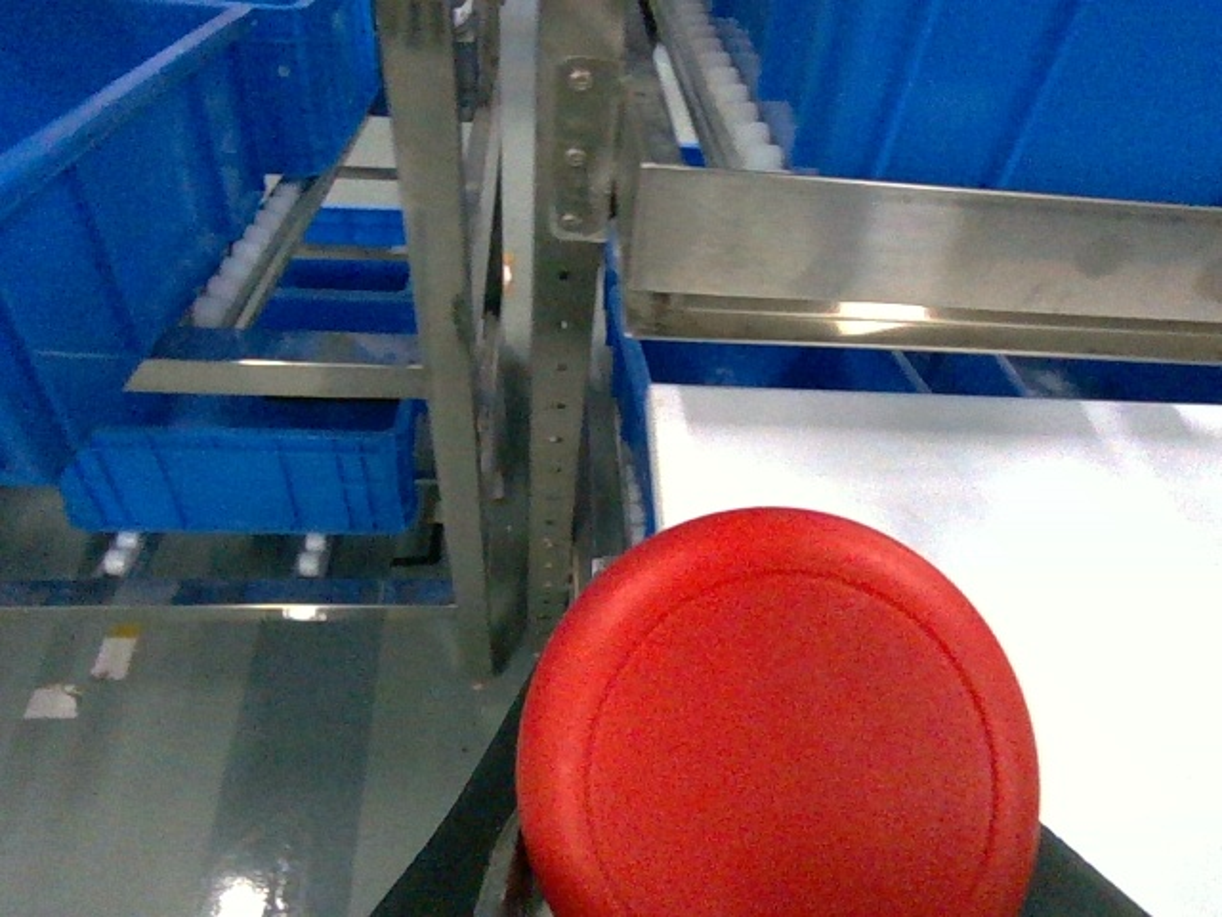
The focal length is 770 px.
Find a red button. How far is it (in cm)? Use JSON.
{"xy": [778, 725], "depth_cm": 6.3}
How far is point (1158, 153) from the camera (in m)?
0.388
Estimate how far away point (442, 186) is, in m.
0.486
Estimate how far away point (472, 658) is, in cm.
104.4
